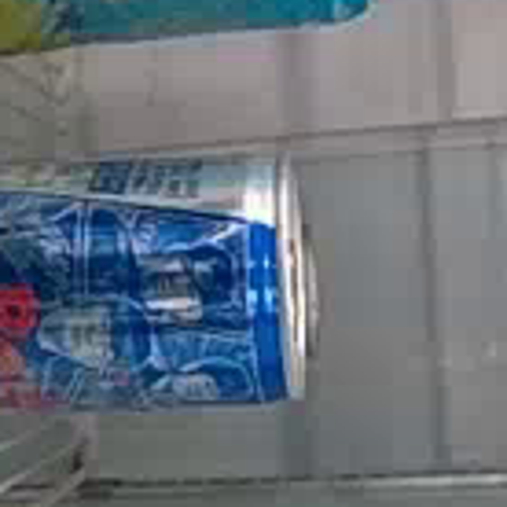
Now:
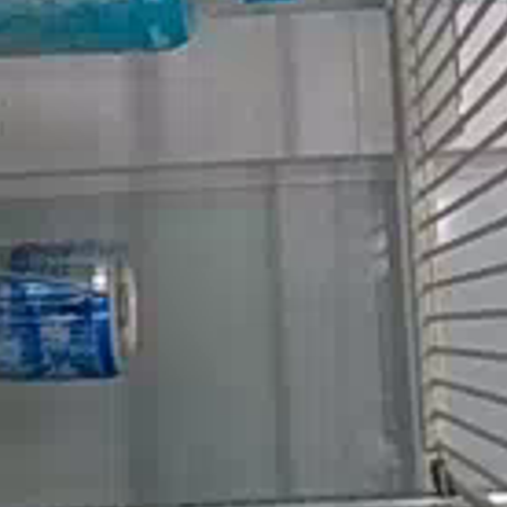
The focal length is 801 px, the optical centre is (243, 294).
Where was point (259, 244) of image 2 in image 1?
[412, 212]
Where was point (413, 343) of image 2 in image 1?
out of view
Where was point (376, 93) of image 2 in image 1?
out of view
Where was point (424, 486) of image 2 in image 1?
out of view
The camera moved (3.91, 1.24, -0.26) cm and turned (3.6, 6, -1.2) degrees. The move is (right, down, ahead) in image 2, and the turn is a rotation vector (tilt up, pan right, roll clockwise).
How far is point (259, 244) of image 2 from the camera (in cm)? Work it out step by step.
Match in image 1: (412, 212)
Lens distortion: small
Corrected for the turn = (412, 212) rotated by (-3.6, -6, 1.2) degrees = (327, 266)
Shift in x = 327 - 259 = 68 px
Pixels from centre = 327 - 243 = 84 px
Depth = (focal length * move right - pixels from centre * move ahead) / shift = (801 * 3.91 - 84 * (-0.26)) / 68 = (3131.91 - (-21.84)) / 68 = 3153.75 / 68 = 46.4 cm
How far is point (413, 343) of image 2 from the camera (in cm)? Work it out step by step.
Match in image 1: out of view, so can't triangulate
Depth ~ 44.7 cm
